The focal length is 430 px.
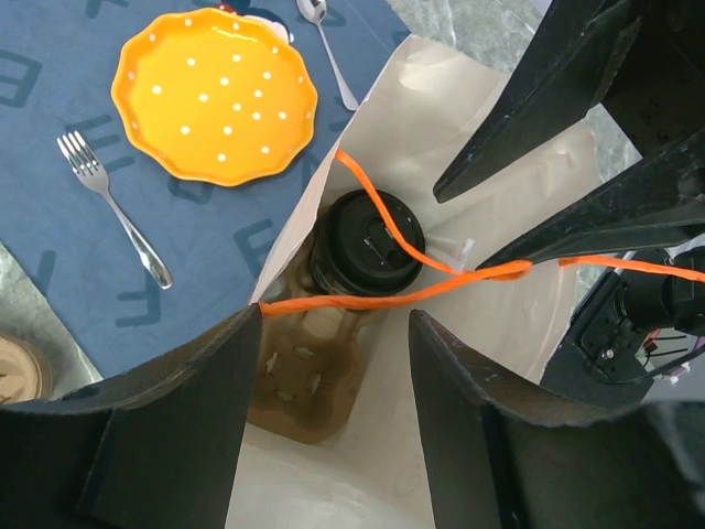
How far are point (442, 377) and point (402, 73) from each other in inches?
6.81

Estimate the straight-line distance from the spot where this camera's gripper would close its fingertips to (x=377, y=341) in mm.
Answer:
261

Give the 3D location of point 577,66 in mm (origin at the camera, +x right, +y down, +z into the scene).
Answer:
(73, -65, 138)

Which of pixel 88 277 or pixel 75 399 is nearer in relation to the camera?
pixel 75 399

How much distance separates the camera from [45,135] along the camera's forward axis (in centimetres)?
39.4

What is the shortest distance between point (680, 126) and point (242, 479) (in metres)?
0.199

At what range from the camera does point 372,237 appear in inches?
12.97

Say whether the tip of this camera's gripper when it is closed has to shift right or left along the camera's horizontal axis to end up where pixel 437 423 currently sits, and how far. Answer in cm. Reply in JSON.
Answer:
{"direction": "right", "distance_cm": 2.6}

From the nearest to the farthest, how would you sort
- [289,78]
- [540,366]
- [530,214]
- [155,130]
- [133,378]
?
[133,378] < [540,366] < [530,214] < [155,130] < [289,78]

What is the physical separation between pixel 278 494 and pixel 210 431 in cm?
7.8

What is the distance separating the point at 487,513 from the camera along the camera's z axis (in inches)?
2.75

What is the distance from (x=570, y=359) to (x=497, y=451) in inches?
20.07

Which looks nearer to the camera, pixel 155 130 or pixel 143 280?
pixel 143 280

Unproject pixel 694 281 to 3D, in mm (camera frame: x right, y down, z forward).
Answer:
(353, 15, 439)

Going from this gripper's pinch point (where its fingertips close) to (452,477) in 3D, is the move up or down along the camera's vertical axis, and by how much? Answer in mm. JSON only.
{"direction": "down", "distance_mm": 25}

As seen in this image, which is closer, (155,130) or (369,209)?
(369,209)

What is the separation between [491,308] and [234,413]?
18.4cm

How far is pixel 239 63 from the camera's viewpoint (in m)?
0.458

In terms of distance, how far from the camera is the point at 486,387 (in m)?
0.082

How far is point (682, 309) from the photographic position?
17.76 inches

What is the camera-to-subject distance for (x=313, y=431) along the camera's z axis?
0.369 m

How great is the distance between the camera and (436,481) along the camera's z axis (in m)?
0.102

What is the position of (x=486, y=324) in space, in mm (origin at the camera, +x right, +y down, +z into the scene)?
(81, 34, 259)

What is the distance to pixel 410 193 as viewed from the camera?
33.8 cm

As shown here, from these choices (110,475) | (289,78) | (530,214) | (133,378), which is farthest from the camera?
(289,78)

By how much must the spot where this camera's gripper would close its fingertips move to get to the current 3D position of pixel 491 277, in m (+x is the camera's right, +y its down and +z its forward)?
(0.061, -0.014, 0.019)

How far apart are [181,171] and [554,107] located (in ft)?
1.150
